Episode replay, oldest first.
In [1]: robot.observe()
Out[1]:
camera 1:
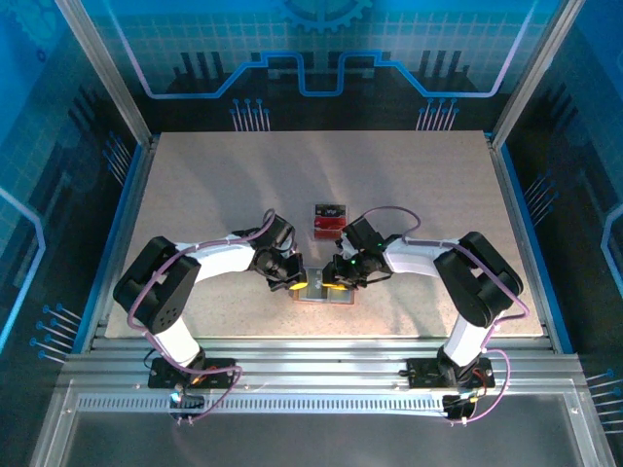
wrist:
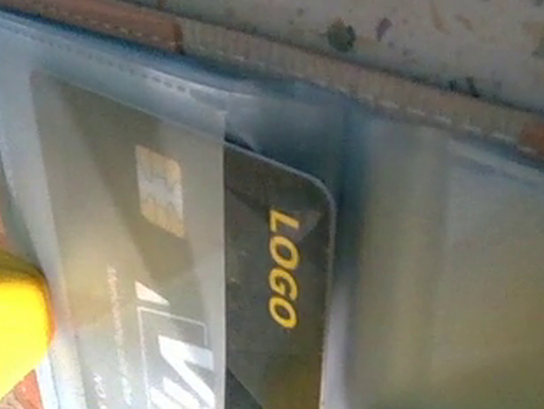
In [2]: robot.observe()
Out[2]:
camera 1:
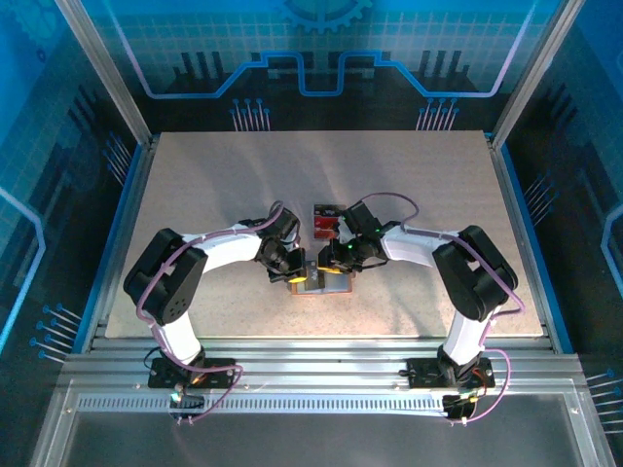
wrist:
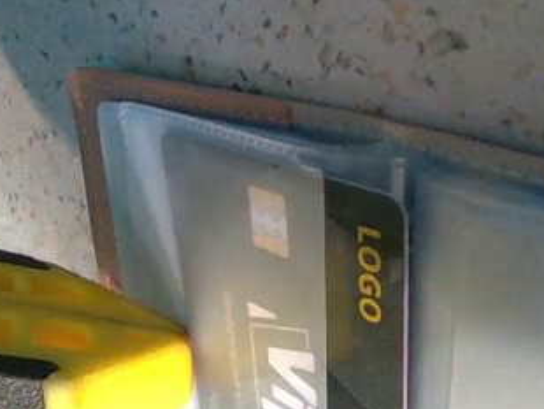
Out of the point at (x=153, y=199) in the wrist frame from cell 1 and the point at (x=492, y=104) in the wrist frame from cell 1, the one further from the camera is the point at (x=153, y=199) in the wrist frame from cell 1.
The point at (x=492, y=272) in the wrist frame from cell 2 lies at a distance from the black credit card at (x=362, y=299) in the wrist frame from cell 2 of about 0.9 inches.
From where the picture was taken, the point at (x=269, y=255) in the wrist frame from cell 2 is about 4.6 inches away.
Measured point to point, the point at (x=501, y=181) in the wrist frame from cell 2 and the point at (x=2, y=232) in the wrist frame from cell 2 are 6.6 inches apart.
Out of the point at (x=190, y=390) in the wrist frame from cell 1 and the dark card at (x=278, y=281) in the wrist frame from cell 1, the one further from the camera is the point at (x=190, y=390) in the wrist frame from cell 1.
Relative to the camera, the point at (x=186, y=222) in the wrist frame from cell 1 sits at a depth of 3.6 inches.
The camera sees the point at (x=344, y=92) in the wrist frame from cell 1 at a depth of 2.9 inches.
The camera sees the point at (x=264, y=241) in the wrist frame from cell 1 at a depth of 3.3 inches.
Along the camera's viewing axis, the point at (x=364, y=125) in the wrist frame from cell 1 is 2.8 inches out.
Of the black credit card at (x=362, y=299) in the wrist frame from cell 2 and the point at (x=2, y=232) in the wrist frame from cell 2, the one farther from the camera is the point at (x=2, y=232) in the wrist frame from cell 2.
